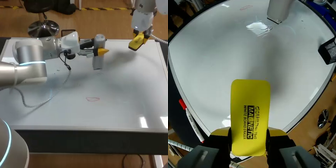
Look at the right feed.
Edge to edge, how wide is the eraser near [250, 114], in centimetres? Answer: I'd say 4.4 centimeters.
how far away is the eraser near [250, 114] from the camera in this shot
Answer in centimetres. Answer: Depth: 9.1 centimeters.
